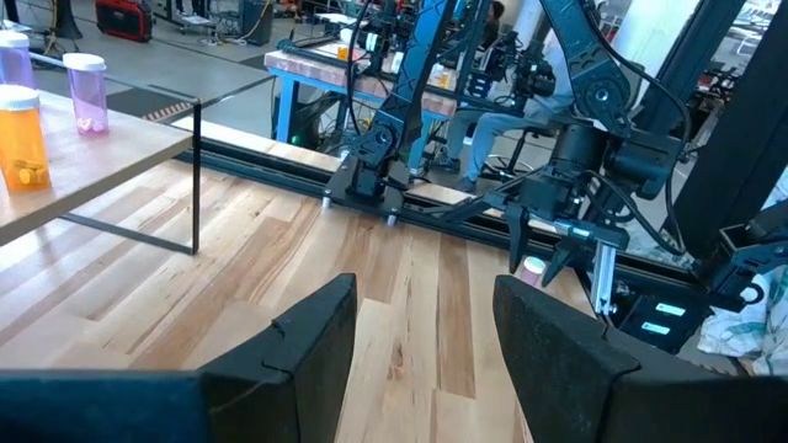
Left or right: which way must the jaws travel to line up with the pink bottle at pixel (86, 65)?
Answer:
left
Calculate the gripper-frame translation, excluding approach, that aligns the gripper with the cap at pixel (20, 42). [centimeters]
Answer:
32.4 left, 8.6 up
can u tell if the orange bottle at pixel (22, 154) is left or right of gripper
Answer:
left
find the forward offset of the orange bottle at pixel (22, 154) from the fingertips along the gripper's pointing direction
[centimeters] Leave out the unit.
Answer:
15.5
Would a 60 centimeters advance of the TCP along its approach vector fall short of the pink bottle at pixel (86, 65)? (yes/no)
Answer:
No
